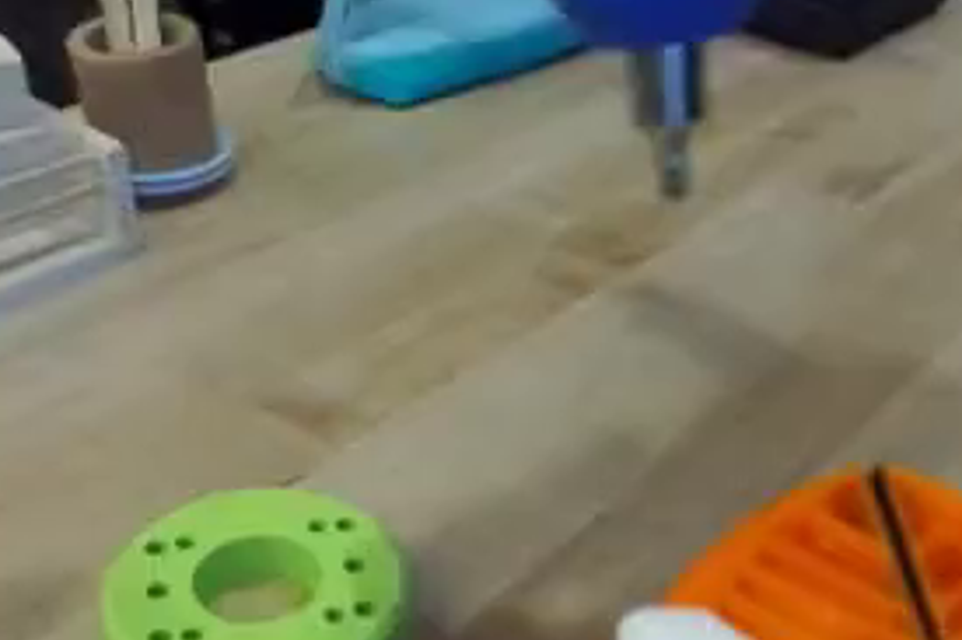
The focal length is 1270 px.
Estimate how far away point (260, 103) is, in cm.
69.5
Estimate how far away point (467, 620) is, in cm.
39.8
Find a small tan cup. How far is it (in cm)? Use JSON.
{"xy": [141, 92], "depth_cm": 56.8}
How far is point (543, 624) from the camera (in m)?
0.399
